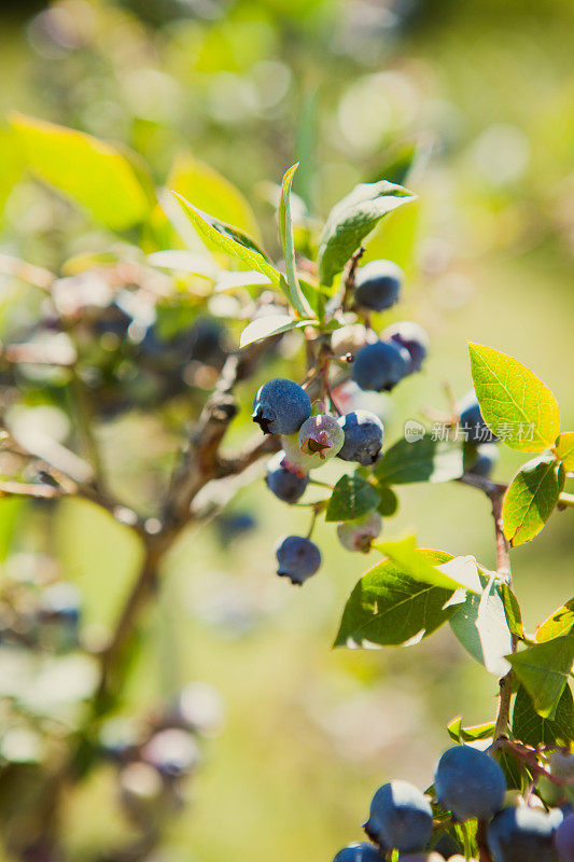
### Which is at a greater distance from the camera, the sunlit leaf at (83, 170) or the blueberry at (470, 783)? Reply in plain English.
Probably the sunlit leaf.

### What's the actual width across the blueberry at (470, 783), in centimeters? Reply in plain English.
Somewhere near 1.5 cm.

### Along the viewing direction, how far away is the green leaf at (291, 246), in centimeters? Reply in plain English.
Estimated at 23.1 cm.

